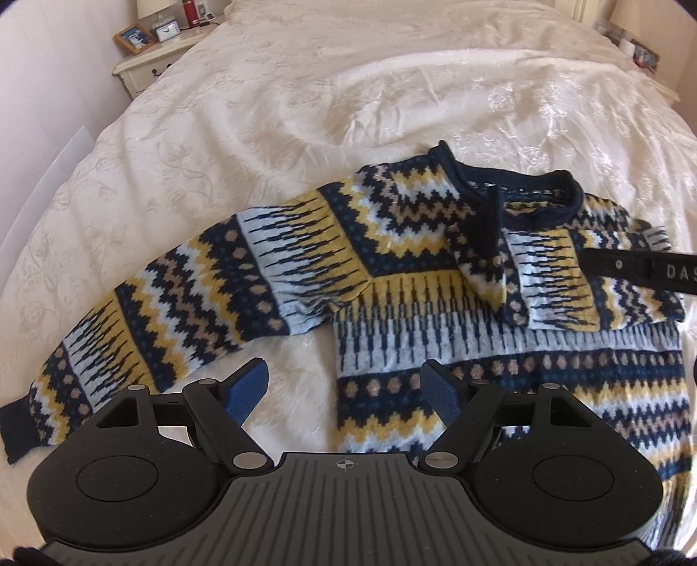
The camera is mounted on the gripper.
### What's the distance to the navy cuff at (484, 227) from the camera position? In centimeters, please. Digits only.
28.5

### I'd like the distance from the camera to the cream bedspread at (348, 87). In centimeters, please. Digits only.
45.6

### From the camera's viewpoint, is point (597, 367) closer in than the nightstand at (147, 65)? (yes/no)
yes

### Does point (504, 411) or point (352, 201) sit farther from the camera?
point (352, 201)

